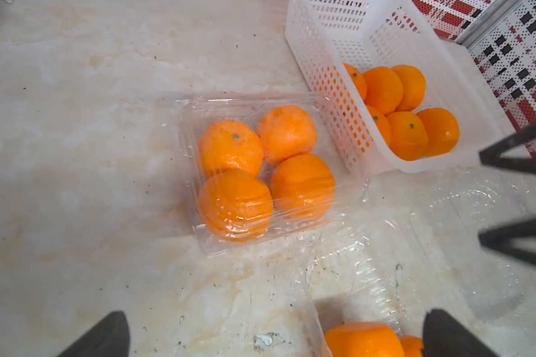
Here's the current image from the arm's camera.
In this wrist-cam shot, should you move up or down to point straight at the orange at column 365, row 345? Answer: Down.
Does the small round bright-orange fruit at column 286, row 126 lie closer than 0.6 m to the tips of the claw? Answer: Yes.
Relative to the TCP, is the orange at column 365, row 345 off to the right? Answer: Yes.
In this wrist-cam shot, is the container at column 203, row 111 on the left or the right side of the fingers? Answer: Left.
Tell me the along-axis distance from the gripper's tips to the container at column 203, row 111. Measure in m. Answer: 0.313 m.
how far is the orange at column 365, row 345 in front of gripper along the direction its pointing
Measure in m. Answer: 0.104 m.
